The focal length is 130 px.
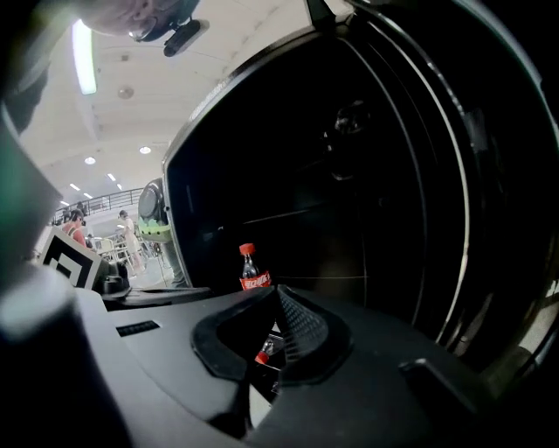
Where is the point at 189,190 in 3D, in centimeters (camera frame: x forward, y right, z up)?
(25.7, -19.6, 6.9)

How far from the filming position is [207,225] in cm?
28.7

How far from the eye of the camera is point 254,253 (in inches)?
11.10

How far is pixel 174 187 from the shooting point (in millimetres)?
230

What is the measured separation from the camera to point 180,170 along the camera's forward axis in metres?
0.24

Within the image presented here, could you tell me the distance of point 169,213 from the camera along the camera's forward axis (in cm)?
22.7

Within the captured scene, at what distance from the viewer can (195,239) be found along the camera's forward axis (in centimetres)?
25.8

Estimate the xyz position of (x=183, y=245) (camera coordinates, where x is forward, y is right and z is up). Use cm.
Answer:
(23.5, -19.4, -5.0)

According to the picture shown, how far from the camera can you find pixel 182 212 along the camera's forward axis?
0.24 m

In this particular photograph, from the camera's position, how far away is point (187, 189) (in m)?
0.25

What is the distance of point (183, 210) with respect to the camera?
0.24m
